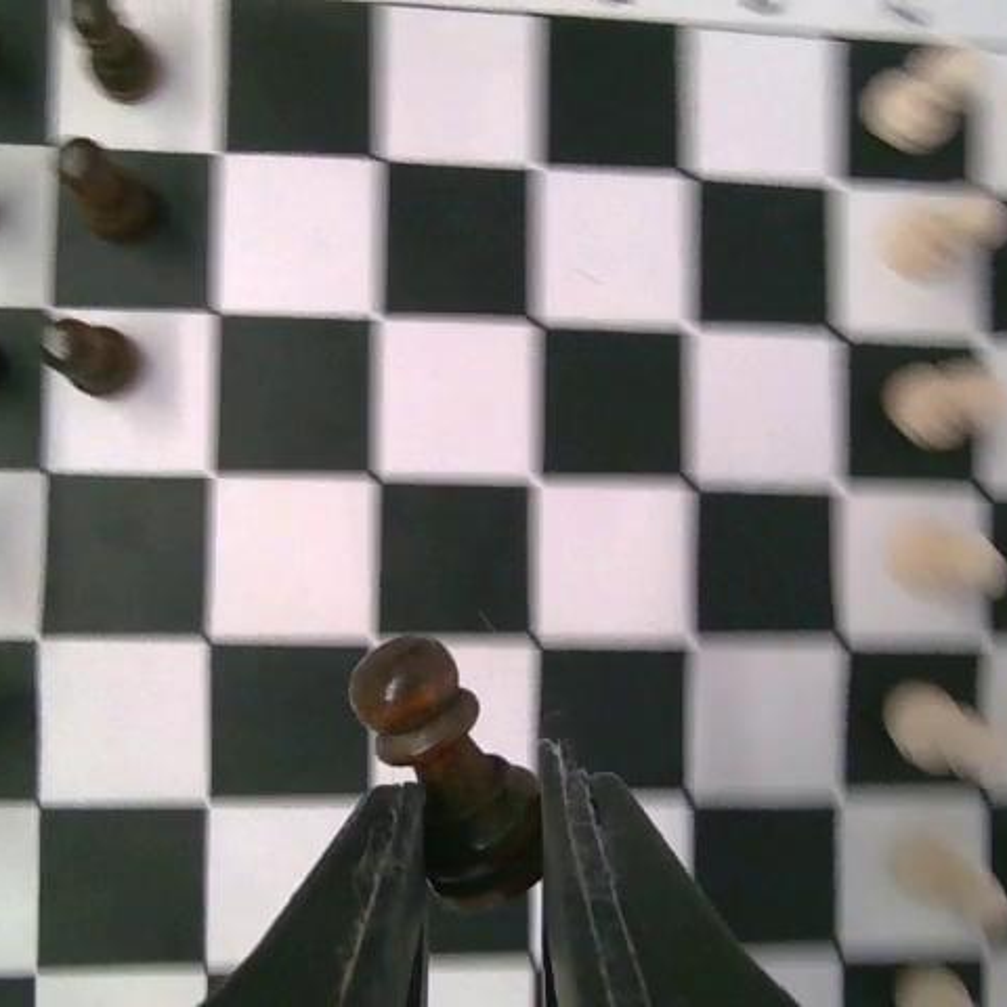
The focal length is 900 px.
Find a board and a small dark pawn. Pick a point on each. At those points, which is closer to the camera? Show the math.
Board: at (517, 313), depth ≈ 21.2 cm
Small dark pawn: at (114, 198), depth ≈ 19.0 cm
Compare the depths: 19.0 < 21.2
Answer: small dark pawn
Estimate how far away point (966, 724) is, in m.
0.210
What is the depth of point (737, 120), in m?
0.218
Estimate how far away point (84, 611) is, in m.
0.201
